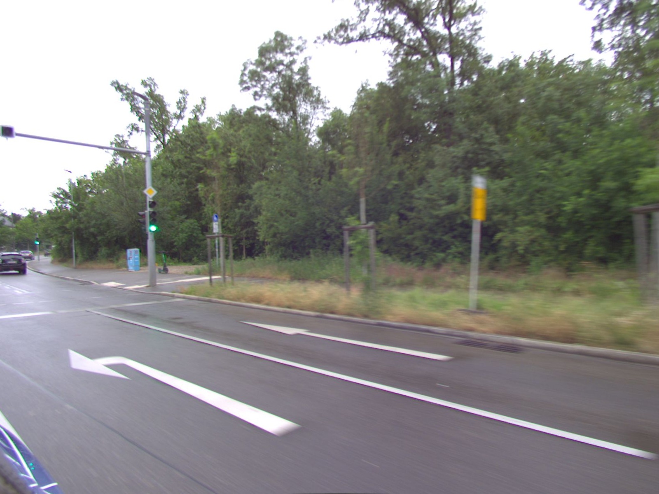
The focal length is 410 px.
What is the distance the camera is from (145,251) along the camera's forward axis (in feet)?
115

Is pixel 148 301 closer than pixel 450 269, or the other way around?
pixel 148 301

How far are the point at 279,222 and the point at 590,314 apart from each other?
16596mm

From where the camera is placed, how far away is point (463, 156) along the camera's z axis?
52.0 ft

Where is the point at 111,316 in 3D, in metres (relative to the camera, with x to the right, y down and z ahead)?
(-5.28, 1.63, 10.11)

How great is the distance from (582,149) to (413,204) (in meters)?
6.66

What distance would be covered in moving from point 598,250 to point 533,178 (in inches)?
117

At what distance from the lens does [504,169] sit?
1713 cm

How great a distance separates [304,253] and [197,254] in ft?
65.2

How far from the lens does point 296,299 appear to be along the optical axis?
1069 centimetres

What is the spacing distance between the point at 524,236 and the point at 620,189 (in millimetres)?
2944

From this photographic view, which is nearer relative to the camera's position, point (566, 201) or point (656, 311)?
point (656, 311)

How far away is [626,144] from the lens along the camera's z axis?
42.9 ft

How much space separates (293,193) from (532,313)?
1763 centimetres

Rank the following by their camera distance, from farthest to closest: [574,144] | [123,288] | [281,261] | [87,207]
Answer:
[87,207] > [281,261] > [123,288] > [574,144]

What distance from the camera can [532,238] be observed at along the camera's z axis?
43.0 ft

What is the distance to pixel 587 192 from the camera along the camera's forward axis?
37.9 ft

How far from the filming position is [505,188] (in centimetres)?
1434

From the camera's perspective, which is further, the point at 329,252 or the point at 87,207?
the point at 87,207

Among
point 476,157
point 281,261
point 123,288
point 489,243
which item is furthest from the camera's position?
point 281,261

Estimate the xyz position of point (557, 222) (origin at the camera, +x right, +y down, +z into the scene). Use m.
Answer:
(7.60, -0.78, 13.46)

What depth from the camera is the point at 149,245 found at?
35346 millimetres

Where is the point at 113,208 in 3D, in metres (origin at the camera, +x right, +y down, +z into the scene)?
(-18.00, -3.09, 34.76)
